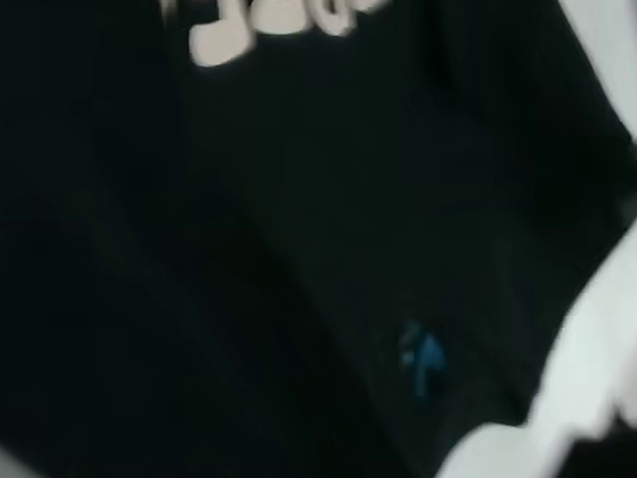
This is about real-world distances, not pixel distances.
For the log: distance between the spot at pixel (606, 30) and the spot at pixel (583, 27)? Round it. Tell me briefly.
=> Best guess: 8 cm.
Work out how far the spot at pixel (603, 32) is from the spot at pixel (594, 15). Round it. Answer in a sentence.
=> The distance is about 2 cm.
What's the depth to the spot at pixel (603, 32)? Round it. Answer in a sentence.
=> That's 73 cm.
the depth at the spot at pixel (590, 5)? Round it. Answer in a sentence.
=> It's 71 cm away.
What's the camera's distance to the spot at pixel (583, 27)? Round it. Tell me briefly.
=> 67 cm, roughly.
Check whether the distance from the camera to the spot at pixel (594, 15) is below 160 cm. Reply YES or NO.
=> YES
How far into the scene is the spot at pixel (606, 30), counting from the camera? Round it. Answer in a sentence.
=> It's 74 cm away.
